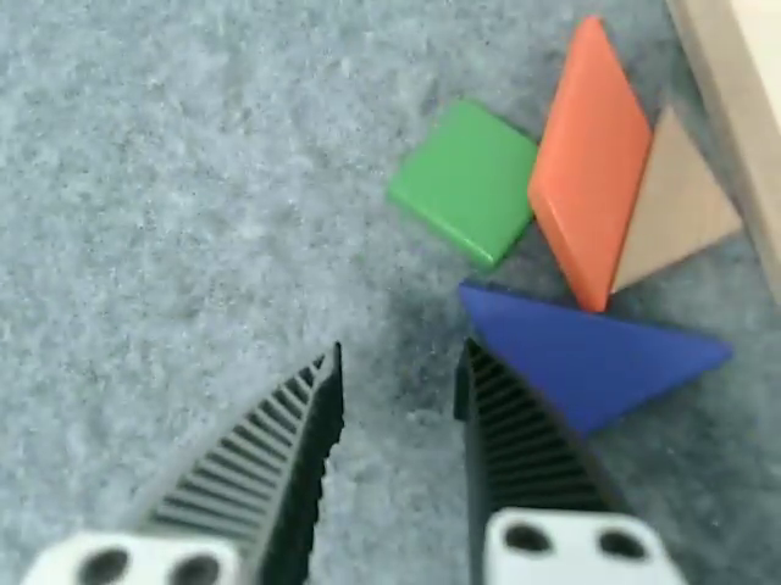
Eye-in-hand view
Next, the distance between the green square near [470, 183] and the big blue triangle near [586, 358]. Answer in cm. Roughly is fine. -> 5cm
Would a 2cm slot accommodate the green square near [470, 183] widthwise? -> no
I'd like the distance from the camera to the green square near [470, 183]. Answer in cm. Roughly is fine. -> 13cm
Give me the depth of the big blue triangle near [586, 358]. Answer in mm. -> 122mm
